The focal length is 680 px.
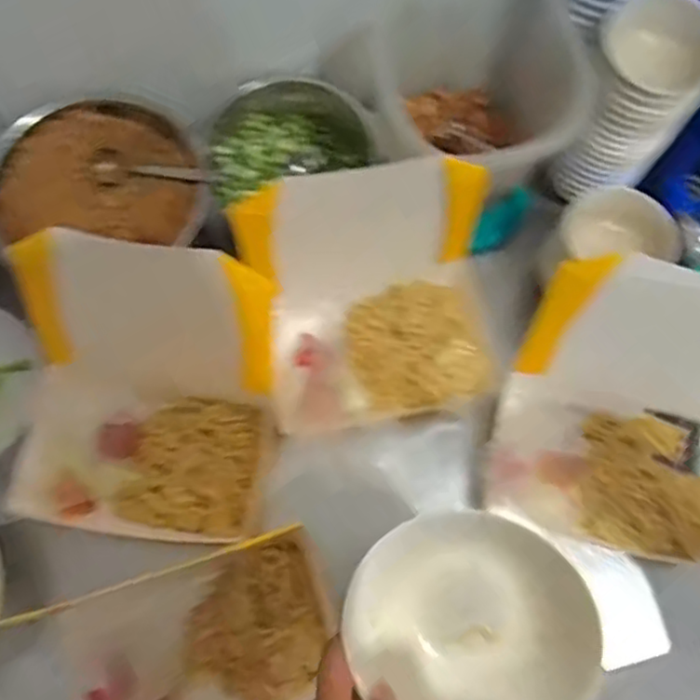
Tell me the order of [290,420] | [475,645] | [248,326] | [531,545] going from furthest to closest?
[290,420]
[248,326]
[475,645]
[531,545]

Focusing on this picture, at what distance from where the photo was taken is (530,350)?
596 mm

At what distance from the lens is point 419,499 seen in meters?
0.631

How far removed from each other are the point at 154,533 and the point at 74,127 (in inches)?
14.60

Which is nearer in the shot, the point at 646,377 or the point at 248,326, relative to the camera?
the point at 248,326

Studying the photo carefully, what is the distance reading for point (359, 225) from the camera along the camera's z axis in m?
0.636

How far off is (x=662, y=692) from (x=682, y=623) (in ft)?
0.469

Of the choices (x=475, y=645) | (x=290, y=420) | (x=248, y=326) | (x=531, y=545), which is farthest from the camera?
(x=290, y=420)

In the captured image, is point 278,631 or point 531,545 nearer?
point 531,545

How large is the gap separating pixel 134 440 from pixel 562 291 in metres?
0.396

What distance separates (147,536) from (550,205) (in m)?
0.511

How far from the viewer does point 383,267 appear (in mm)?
658

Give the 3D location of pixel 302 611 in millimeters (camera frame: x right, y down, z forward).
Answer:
(-40, 219, 570)

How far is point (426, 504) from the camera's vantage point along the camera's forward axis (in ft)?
2.079

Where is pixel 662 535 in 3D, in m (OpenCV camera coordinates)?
(0.272, 0.161, 0.592)

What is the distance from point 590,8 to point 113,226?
1.441 feet

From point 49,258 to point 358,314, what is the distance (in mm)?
275

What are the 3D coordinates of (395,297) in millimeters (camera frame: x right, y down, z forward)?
(44, -51, 656)

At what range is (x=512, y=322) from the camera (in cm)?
66.7

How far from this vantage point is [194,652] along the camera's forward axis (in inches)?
21.55

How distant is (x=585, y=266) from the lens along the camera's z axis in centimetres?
51.8

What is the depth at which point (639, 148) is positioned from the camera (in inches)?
23.34

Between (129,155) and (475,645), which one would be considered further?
(129,155)
